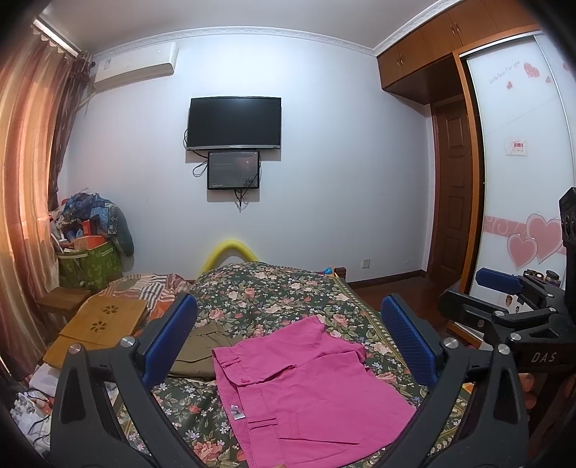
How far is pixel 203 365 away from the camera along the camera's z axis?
0.418 meters

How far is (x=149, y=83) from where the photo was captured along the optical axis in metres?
1.294

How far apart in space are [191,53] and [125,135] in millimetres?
914

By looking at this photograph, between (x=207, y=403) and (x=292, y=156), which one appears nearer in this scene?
(x=207, y=403)

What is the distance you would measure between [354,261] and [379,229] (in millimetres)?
406

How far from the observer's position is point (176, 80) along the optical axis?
4.436ft

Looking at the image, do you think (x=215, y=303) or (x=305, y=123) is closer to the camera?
(x=215, y=303)

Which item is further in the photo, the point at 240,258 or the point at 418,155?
the point at 418,155

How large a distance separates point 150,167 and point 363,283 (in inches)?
87.17

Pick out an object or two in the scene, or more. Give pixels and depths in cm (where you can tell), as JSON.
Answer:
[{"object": "bamboo lap table", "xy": [97, 328]}, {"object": "wardrobe", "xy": [521, 144]}, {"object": "floral bedspread", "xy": [273, 288], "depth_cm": 88.3}]

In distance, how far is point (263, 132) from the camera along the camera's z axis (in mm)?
1552

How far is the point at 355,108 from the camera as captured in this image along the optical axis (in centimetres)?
175.7

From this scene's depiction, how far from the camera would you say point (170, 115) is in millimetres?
1416

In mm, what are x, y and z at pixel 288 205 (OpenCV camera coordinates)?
(-3, -221, 1782)

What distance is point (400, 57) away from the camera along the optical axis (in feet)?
4.450

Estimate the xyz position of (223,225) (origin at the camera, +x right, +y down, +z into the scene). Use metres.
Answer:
(-0.512, -0.057, 1.692)

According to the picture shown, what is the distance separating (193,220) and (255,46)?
1.625 metres

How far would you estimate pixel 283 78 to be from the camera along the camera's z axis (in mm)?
1559
